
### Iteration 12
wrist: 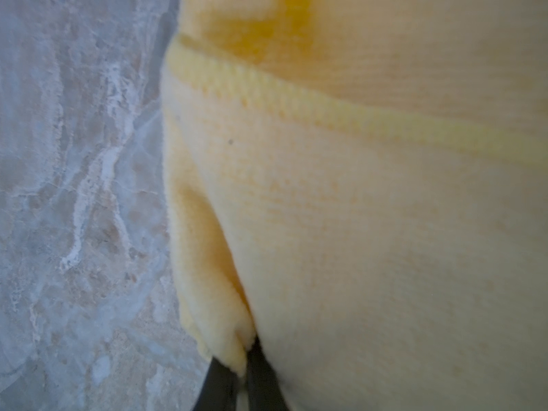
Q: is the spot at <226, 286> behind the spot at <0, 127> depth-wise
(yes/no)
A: No.
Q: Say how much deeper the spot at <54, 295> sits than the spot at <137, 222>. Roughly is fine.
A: By about 35 mm.
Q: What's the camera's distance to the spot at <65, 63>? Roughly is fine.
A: 91 mm.

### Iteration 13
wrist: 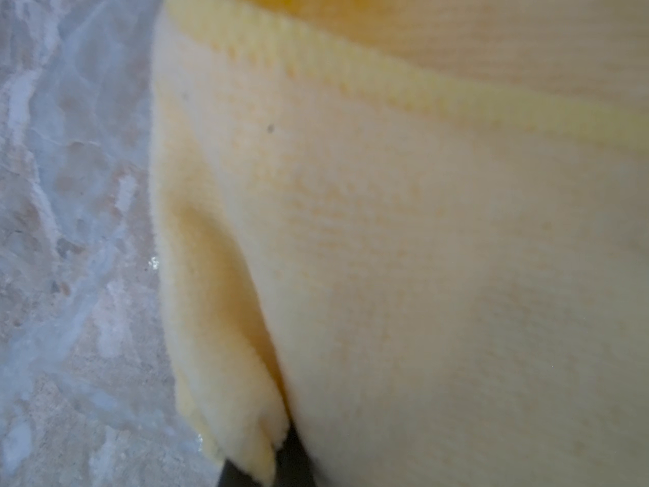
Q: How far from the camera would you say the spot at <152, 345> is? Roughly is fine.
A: Maybe 106 mm.
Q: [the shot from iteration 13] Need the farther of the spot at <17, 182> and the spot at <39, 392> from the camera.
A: I'd go with the spot at <39, 392>.
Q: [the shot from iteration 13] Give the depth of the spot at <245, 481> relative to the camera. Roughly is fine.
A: Around 67 mm.
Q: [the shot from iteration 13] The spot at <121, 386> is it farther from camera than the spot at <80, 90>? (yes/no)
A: Yes.
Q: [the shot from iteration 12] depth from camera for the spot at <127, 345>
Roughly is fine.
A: Maybe 131 mm.
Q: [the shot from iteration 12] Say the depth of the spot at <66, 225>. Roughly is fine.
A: The camera is 118 mm from the spot at <66, 225>.
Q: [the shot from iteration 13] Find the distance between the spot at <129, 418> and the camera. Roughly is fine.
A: About 118 mm.
